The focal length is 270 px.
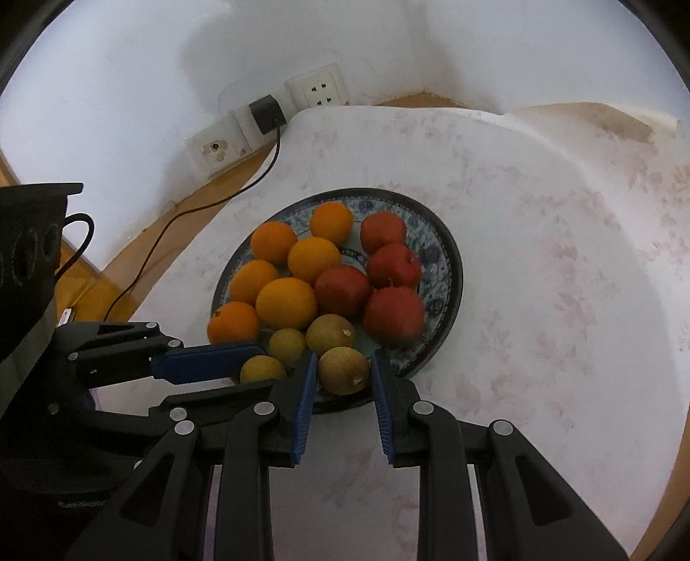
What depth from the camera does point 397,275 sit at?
14.0 cm

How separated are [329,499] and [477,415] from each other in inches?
3.55

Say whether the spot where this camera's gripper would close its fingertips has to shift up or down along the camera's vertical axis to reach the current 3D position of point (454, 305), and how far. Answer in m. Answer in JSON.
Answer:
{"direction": "up", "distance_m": 0.029}

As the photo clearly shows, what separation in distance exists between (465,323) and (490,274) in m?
0.040

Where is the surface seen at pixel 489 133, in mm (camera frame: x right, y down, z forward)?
(167, -183, 235)

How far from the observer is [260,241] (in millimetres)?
183

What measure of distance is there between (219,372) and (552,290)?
0.671 ft

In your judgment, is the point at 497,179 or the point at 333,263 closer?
the point at 333,263

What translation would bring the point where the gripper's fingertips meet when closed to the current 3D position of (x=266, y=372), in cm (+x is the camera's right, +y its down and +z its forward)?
(-3.9, 0.2, -1.1)

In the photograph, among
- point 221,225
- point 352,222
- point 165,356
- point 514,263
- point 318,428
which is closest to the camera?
point 165,356

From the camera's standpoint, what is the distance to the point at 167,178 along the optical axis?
346mm

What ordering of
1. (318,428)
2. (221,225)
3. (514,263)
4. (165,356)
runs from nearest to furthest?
1. (165,356)
2. (318,428)
3. (514,263)
4. (221,225)

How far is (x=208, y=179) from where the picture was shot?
380 millimetres

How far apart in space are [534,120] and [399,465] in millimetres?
357

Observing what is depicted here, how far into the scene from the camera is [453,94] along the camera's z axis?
1.045ft

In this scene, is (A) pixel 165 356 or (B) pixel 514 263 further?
(B) pixel 514 263

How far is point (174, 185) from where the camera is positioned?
14.22 inches

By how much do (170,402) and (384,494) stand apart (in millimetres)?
109

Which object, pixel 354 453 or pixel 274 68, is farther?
pixel 274 68

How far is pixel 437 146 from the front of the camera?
0.803ft

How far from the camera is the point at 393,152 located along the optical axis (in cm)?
25.8

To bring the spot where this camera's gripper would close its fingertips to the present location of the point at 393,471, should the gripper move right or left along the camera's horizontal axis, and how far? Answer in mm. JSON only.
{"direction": "right", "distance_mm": 23}

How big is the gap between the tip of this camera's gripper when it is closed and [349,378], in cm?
1.9

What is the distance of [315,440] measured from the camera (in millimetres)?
131

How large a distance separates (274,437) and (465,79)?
17.96 inches

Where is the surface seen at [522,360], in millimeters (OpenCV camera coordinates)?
(100, 39, 121)

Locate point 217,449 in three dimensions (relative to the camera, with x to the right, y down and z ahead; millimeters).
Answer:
(-37, 45, 59)
